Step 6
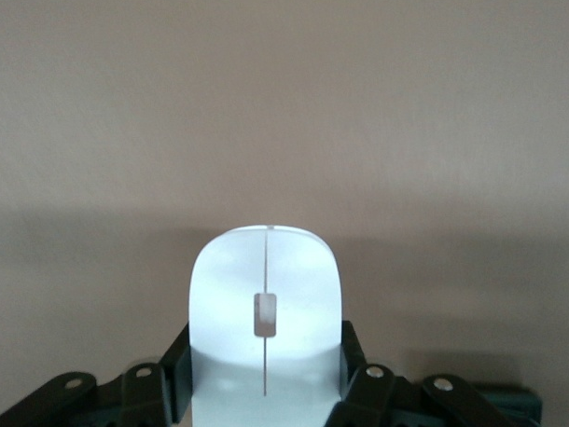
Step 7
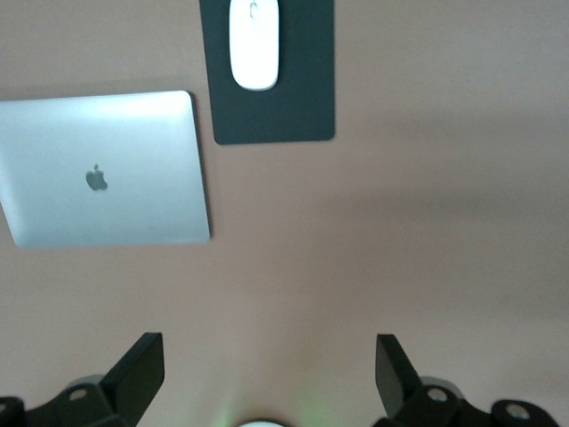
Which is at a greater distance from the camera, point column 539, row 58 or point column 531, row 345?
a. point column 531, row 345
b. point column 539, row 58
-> a
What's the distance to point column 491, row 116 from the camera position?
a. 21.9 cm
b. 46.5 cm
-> b
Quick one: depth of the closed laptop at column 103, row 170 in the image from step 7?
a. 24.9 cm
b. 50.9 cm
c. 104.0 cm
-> b
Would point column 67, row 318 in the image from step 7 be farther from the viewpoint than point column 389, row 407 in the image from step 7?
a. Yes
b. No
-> a
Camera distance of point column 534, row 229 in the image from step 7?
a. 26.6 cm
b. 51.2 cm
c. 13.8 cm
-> b
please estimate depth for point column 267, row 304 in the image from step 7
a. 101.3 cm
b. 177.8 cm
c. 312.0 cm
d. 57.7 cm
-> d
